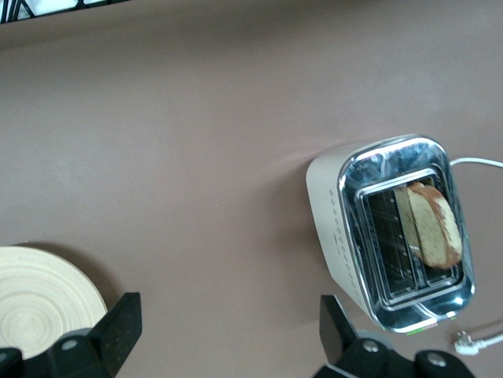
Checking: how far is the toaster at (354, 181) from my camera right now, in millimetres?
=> approximately 372mm
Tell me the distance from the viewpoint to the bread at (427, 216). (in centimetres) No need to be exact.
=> approximately 35cm
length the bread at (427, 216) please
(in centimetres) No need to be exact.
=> approximately 11cm
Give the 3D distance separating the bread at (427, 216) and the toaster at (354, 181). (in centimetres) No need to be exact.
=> approximately 9cm
